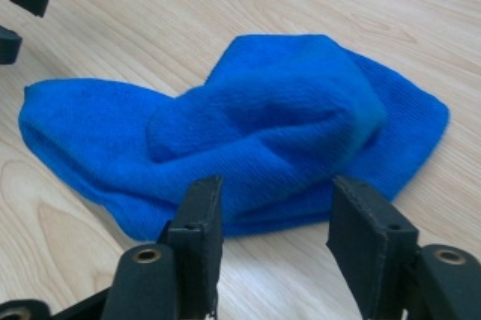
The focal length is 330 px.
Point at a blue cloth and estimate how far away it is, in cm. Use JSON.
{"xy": [301, 114], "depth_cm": 15.1}
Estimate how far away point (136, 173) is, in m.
0.17
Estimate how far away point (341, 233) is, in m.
0.09
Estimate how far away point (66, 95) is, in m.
0.20
